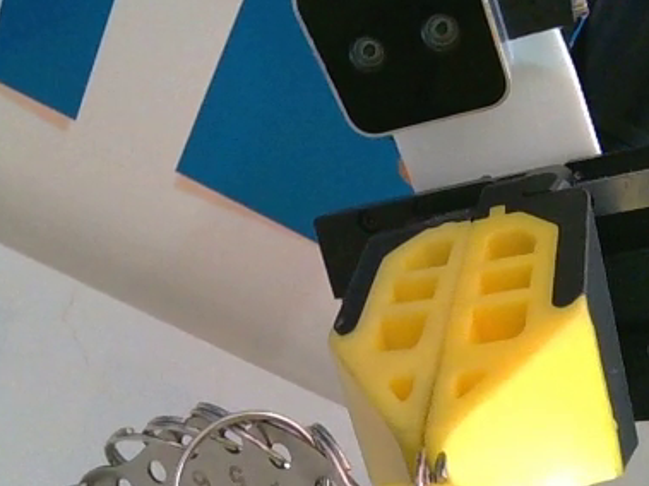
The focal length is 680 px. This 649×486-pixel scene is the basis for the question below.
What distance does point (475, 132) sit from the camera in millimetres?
173

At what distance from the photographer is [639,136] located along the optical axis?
212 millimetres

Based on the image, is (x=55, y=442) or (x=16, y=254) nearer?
(x=55, y=442)

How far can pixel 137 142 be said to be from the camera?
724mm

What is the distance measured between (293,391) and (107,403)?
191 mm

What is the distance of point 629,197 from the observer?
0.16 m

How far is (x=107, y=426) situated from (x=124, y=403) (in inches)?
1.36

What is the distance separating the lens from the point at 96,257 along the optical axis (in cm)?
77.9

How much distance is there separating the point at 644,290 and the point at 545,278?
0.06m

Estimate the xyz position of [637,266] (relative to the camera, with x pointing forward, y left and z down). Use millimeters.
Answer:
(160, -78, 6)

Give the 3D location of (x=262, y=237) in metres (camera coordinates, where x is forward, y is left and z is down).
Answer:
(0.735, 0.064, -0.006)

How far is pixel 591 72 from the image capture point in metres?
0.22

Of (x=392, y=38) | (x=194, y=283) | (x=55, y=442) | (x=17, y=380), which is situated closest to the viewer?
(x=392, y=38)

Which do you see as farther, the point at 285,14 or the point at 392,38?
the point at 285,14

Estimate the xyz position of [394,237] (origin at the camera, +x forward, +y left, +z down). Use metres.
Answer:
(0.161, -0.017, -0.001)

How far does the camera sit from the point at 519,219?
5.60 inches

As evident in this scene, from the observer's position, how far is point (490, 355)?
0.362ft

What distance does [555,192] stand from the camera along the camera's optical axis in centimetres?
14.7

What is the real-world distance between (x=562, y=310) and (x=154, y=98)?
25.48 inches

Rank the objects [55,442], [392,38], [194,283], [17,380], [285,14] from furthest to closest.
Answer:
1. [194,283]
2. [285,14]
3. [17,380]
4. [55,442]
5. [392,38]

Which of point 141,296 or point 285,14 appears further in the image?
point 141,296

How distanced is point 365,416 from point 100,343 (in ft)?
1.88

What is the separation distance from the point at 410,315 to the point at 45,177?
703 mm
